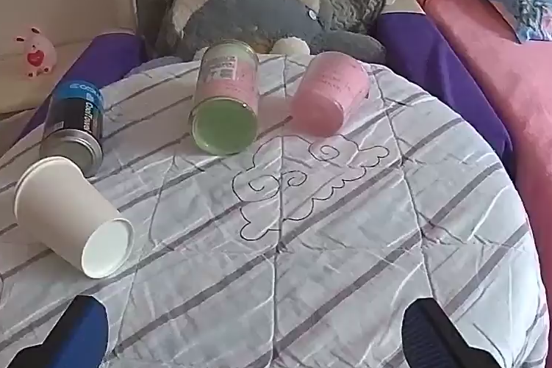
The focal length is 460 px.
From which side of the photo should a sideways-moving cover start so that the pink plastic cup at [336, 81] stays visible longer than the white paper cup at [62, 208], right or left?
Left.
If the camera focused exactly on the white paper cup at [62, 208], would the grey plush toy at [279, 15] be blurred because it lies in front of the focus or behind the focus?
Behind the focus.
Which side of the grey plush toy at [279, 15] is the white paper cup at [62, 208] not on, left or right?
Right.
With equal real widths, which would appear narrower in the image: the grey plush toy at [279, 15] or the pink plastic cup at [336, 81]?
The grey plush toy.
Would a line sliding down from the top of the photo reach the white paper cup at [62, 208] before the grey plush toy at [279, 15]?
No.
